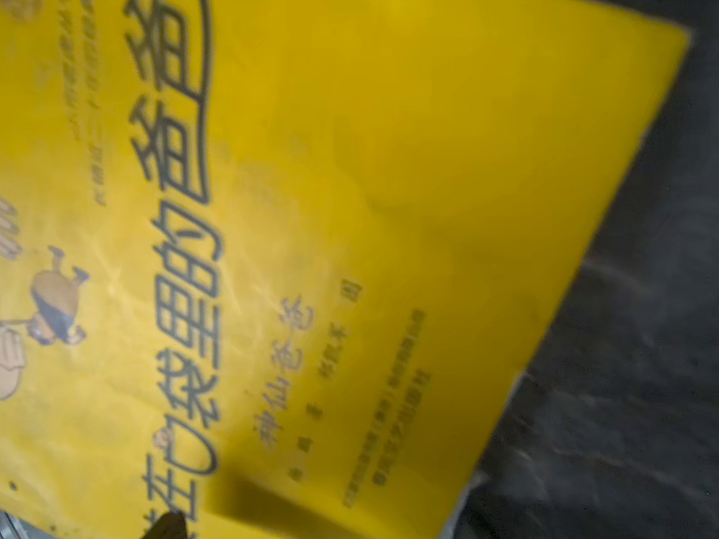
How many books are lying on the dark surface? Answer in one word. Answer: One
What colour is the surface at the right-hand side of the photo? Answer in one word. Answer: Black
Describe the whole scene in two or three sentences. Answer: A yellow book with Chinese writing and small cartoon drawings on its cover lies on a dark surface with faint lighter streaks. The book is tilted and runs out of view on the left, and the picture is somewhat blurry.
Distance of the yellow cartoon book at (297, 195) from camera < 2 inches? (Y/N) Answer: N.
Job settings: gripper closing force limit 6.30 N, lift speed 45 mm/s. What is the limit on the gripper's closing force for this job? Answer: 6.30 N
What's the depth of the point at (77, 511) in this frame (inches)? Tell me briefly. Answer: The depth is 4.3 inches.
